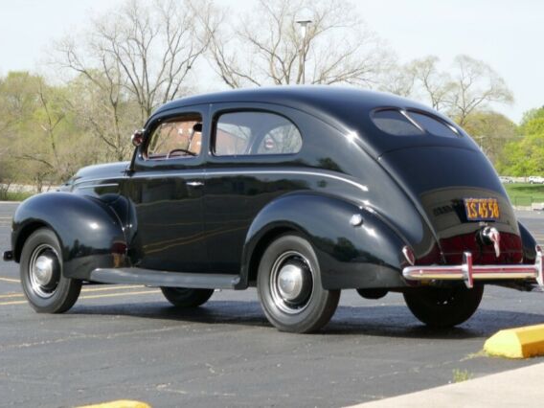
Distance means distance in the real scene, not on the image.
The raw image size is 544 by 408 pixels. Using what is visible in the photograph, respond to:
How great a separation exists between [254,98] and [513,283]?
8.84 feet

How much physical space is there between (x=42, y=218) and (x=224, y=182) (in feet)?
6.77

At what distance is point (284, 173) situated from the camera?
913 centimetres

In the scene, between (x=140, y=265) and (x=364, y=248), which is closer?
(x=364, y=248)

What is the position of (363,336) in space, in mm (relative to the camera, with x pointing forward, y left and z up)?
(8878, -724, -1050)

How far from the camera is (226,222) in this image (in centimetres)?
950

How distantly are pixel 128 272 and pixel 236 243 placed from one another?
3.84 feet

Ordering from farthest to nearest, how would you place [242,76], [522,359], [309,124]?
[242,76] > [309,124] > [522,359]

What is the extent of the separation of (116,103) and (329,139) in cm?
7074

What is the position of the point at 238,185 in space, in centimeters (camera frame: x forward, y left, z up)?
(943, 28, 16)

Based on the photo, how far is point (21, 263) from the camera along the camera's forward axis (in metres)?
10.9

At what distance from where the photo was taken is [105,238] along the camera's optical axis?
33.6 ft

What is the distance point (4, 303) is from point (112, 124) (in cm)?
6798

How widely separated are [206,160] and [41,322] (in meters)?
2.02

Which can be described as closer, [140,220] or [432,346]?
[432,346]

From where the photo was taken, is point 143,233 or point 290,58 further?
point 290,58

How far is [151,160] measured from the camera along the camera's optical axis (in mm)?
10371

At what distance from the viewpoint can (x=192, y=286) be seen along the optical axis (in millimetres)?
9404

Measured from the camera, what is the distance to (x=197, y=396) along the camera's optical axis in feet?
20.0

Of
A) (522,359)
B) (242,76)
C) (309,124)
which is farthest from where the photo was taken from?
(242,76)

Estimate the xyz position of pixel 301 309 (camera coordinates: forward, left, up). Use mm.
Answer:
(8790, -229, -830)

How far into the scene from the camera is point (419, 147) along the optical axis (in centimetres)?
900

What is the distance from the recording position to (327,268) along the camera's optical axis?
854cm
